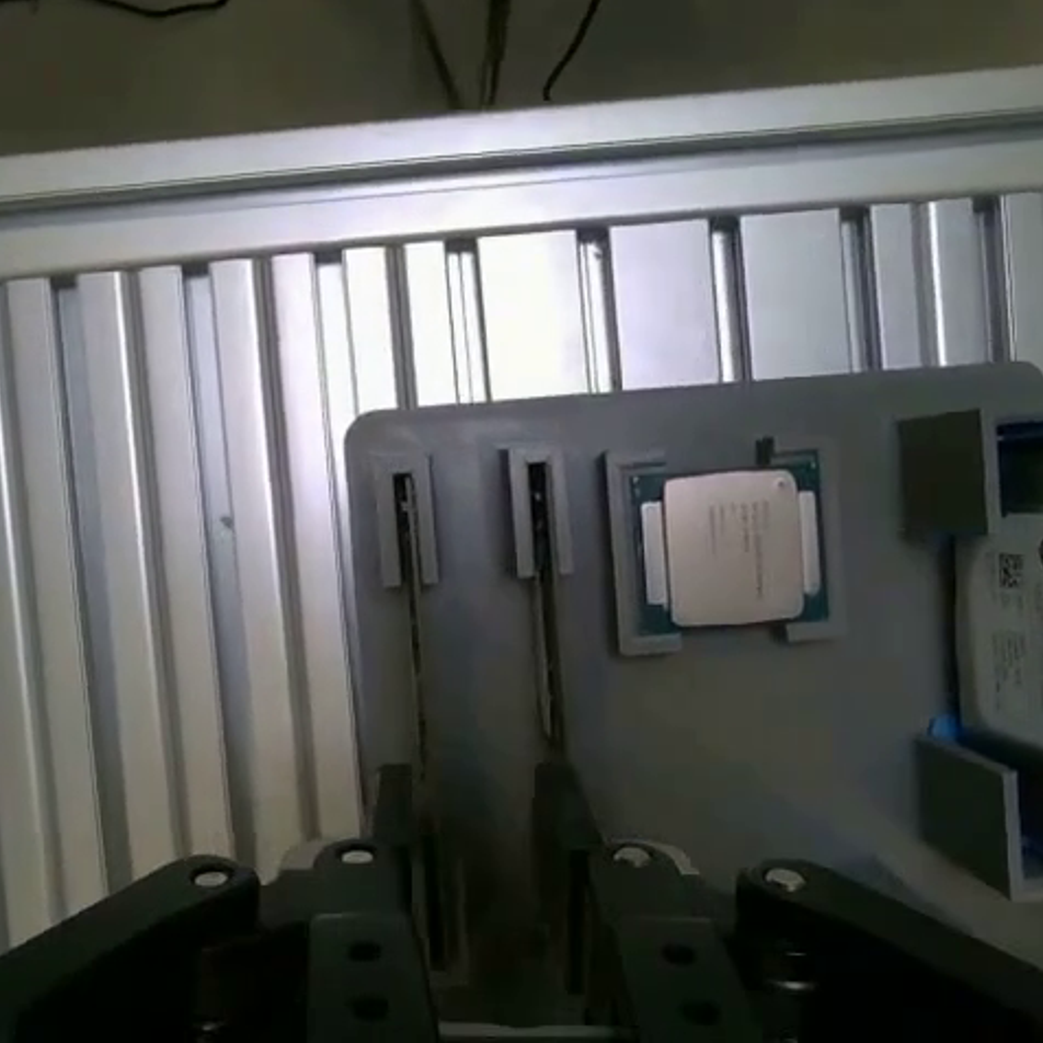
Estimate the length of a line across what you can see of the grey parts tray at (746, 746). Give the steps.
Physical size: about 17.3 cm
Edges: (360, 711), (947, 676)
Size in pixels = sqrt((947 - 360)^2 + (711 - 676)^2) = 588 px
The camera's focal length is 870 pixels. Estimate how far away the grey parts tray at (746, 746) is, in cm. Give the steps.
Distance = focal length * physical size / size in pixels = 870 * 17.3 / 588 = 25.6 cm
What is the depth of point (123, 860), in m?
0.267
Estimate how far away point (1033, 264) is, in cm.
25.9
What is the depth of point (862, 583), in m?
0.251
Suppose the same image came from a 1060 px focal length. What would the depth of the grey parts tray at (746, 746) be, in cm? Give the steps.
Distance = focal length * physical size / size in pixels = 1060 * 17.3 / 588 = 31.2 cm
